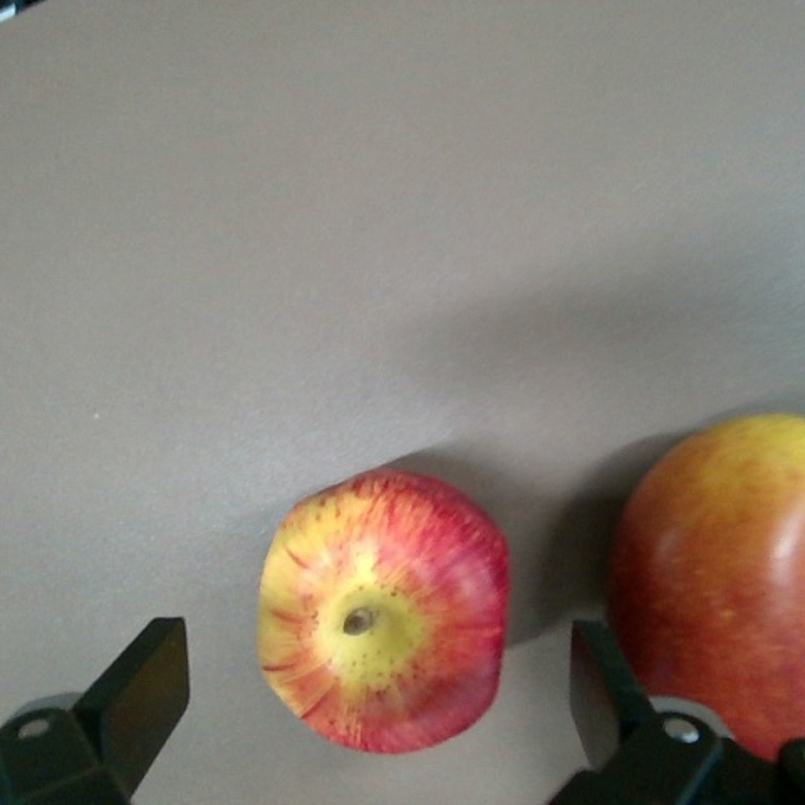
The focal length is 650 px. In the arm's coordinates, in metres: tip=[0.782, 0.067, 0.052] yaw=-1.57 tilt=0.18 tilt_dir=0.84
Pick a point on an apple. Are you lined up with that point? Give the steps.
Apple: pixel (383, 612)
Spot straight below the gripper: (378, 655)
Gap right in the image: about 0.004 m
Gap up in the image: about 0.013 m
Image right, in the arm's axes = (cos(yaw), sin(yaw)) = (cos(-1.57), sin(-1.57)) = (0.001, -1.000)
Image up, in the arm's axes = (-sin(yaw), cos(yaw)) = (1.000, 0.001)
Move = gap right * image right + gap up * image up = 0.004 * (0.001, -1.000) + 0.013 * (1.000, 0.001) = (0.013, -0.004) m
Target = tip + move = (0.782, 0.067) + (0.013, -0.004) = (0.795, 0.063) m
Length of the move = sqrt(0.013^2 + (-0.004)^2) = 0.014 m
Lined up (within 0.02 m)? 0.014 < 0.02, so yes
